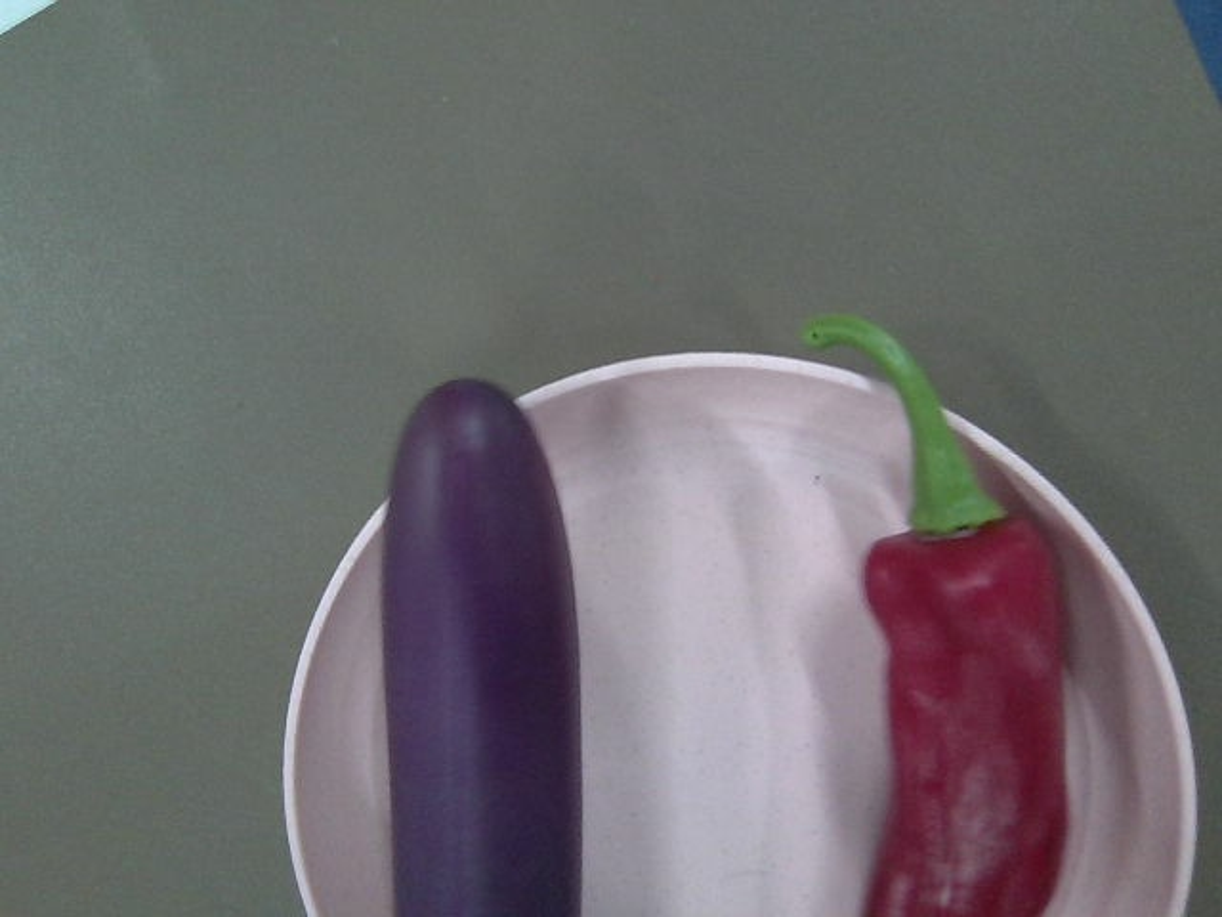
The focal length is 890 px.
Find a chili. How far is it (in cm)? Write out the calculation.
Location: (965, 709)
Opposite edges: (879, 622), (1064, 602)
Span in pixels = sqrt((1064 - 879)**2 + (622 - 602)**2) = 186 px
Actual span ~ 4.0 cm
Distance = focal length * actual span / span in pixels = 890 * 4.0 / 186 = 19.1 cm
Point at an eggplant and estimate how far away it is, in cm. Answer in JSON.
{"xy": [482, 652], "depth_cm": 17.7}
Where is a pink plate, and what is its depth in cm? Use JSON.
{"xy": [726, 633], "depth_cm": 21.7}
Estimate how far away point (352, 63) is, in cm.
22.7
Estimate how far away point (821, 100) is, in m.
0.212
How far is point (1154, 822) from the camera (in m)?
0.187
